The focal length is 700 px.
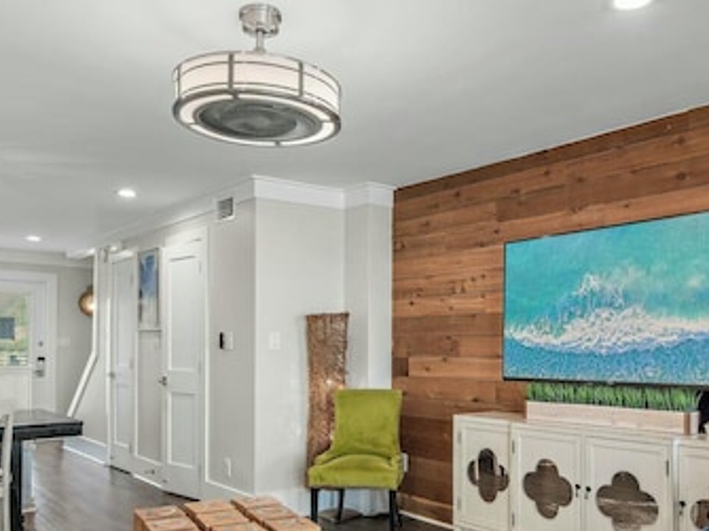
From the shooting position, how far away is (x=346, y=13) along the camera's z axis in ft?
8.69

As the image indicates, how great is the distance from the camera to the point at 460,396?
4.72m

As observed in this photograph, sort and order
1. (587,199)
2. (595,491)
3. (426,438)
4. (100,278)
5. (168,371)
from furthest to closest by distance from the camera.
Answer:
1. (100,278)
2. (168,371)
3. (426,438)
4. (587,199)
5. (595,491)

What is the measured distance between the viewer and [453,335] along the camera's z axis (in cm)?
480

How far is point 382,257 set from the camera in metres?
5.34

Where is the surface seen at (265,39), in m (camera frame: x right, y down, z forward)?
(-0.34, -0.87, 2.83)

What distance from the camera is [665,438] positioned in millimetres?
3074

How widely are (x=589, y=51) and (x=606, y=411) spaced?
5.71 feet

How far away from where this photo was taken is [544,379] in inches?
156

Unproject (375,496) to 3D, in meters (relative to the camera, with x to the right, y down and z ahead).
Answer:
(0.16, 1.74, 5.15)

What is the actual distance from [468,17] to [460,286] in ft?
7.88

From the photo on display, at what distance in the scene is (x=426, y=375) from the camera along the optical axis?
16.4 feet

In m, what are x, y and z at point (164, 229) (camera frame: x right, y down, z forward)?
(-1.72, -0.31, 6.54)

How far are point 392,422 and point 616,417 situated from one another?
1.67 m

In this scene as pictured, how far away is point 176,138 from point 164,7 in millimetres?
1646

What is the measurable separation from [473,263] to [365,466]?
5.02 ft

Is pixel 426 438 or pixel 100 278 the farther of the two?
pixel 100 278

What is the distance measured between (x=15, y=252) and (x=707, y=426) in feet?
27.4

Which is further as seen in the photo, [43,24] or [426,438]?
[426,438]

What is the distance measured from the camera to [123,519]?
5.10 m

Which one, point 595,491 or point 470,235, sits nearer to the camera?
point 595,491

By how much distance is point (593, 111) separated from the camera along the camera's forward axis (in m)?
3.65

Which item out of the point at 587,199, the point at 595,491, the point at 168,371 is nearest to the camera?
the point at 595,491
